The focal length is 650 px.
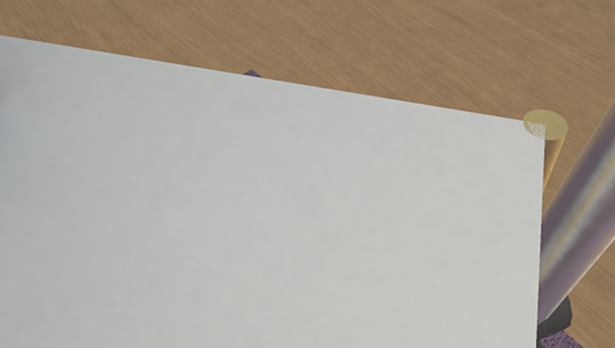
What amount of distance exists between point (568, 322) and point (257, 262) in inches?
13.77

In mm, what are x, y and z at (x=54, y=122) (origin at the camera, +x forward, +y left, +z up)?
(291, 114, 23)

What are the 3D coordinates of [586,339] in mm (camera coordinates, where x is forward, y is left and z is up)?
(1417, -609, -362)

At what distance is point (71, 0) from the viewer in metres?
2.326

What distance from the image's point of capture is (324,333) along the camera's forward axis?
22.0 cm

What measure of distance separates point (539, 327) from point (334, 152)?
29.5 centimetres

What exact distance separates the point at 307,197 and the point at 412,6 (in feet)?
6.971

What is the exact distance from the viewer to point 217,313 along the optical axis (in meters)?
0.225

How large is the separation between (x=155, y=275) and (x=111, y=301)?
1.8 cm

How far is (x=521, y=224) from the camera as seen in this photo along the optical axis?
0.817 ft

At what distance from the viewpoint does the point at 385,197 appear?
0.850 ft

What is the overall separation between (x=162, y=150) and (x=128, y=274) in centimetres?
6.3

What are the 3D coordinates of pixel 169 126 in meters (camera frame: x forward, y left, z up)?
(0.288, 0.061, 0.021)

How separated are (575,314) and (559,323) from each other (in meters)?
1.066

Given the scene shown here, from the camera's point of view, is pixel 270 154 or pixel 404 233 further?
pixel 270 154

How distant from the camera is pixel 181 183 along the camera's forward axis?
0.266 metres

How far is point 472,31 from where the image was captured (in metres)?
2.164

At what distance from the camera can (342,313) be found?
22.5 centimetres

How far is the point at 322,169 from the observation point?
0.270 m
